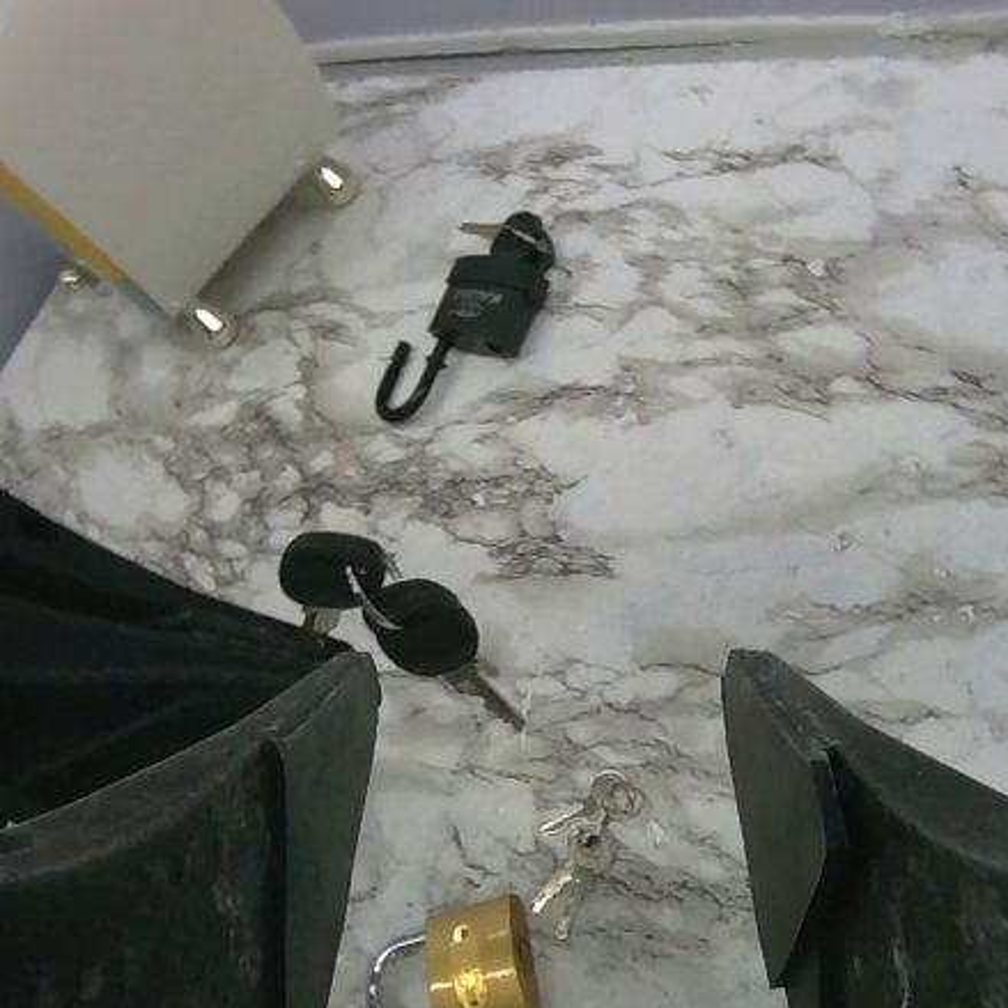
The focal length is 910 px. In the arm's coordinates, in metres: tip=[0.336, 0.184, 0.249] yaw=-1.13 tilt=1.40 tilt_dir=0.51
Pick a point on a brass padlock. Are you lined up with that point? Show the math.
Brass padlock: pixel (476, 965)
Going straight down, the gripper lands at: (787, 884)
Error right in the picture ≈ -0.121 m
Error up in the picture ≈ -0.025 m
Picture right, in the arm's axes = (cos(yaw), sin(yaw)) = (cos(-1.13), sin(-1.13)) = (0.427, -0.904)
Picture up, in the arm's axes = (-sin(yaw), cos(yaw)) = (0.904, 0.427)
Move = error right × picture right + error up × picture up = -0.121 × (0.427, -0.904) + (-0.025) × (0.904, 0.427) = (-0.074, 0.099) m
Target = tip + move = (0.336, 0.184) + (-0.074, 0.099) = (0.262, 0.283) m
Length of the move = √((-0.074)² + 0.099²) = 0.124 m
Lined up (within 0.02 m)? 0.124 ≥ 0.02, so no
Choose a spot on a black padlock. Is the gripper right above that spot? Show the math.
Black padlock: pixel (476, 308)
Going straight down, the gripper lands at: (787, 884)
Error right in the picture ≈ -0.126 m
Error up in the picture ≈ 0.297 m
Picture right, in the arm's axes = (cos(yaw), sin(yaw)) = (cos(-1.13), sin(-1.13)) = (0.427, -0.904)
Picture up, in the arm's axes = (-sin(yaw), cos(yaw)) = (0.904, 0.427)
Move = error right × picture right + error up × picture up = -0.126 × (0.427, -0.904) + 0.297 × (0.904, 0.427) = (0.215, 0.241) m
Target = tip + move = (0.336, 0.184) + (0.215, 0.241) = (0.551, 0.425) m
Length of the move = √(0.215² + 0.241²) = 0.323 m
Lined up (within 0.02 m)? 0.323 ≥ 0.02, so no
